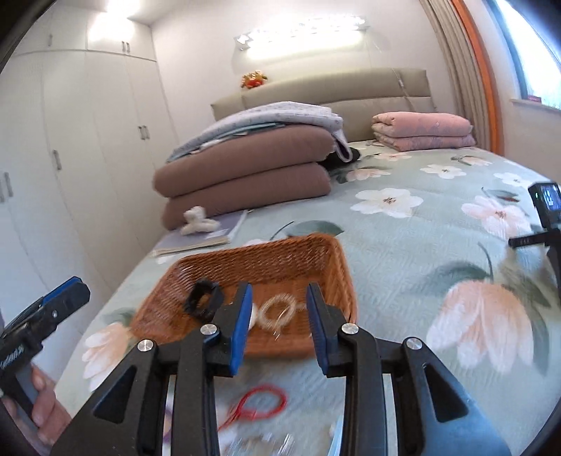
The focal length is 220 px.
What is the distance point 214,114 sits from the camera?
1.569m

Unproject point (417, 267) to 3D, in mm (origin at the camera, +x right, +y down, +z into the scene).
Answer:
(214, 53, 283)

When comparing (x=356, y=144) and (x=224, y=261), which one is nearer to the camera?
(x=224, y=261)

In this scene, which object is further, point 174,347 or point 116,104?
point 116,104

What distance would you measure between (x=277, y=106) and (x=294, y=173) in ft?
1.462

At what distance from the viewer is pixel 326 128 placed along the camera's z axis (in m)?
0.632

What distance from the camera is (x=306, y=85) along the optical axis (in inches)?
54.19

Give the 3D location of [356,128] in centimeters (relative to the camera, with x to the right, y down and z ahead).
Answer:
(59.4, -81.5, 146.0)

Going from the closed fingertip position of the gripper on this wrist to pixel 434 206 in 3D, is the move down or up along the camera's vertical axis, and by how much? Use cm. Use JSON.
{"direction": "up", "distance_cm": 10.2}

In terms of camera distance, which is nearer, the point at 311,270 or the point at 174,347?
the point at 174,347

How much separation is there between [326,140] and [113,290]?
1364mm

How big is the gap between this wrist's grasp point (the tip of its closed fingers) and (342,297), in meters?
0.106

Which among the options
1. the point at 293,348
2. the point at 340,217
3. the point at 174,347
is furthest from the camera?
the point at 340,217

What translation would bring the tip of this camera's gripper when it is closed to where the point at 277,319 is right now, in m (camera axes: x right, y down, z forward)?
(-0.004, 0.070, 0.122)

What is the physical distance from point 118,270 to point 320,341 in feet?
4.679

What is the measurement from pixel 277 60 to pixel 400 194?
1691mm

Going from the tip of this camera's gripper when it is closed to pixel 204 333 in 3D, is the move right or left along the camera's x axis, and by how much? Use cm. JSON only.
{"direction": "left", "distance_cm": 3.0}

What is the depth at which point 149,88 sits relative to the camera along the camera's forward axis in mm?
1380

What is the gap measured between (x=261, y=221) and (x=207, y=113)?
1.677m

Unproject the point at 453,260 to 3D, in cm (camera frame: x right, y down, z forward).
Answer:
(28.1, 4.4, 26.4)

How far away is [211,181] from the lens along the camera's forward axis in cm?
66.5

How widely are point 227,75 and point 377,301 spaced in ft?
6.744

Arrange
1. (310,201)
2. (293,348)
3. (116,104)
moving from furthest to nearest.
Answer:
1. (116,104)
2. (310,201)
3. (293,348)

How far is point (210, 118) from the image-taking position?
5.667 ft

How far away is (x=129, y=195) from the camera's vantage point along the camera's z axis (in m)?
1.233

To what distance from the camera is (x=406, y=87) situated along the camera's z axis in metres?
1.244

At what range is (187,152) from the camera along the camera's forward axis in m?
0.716
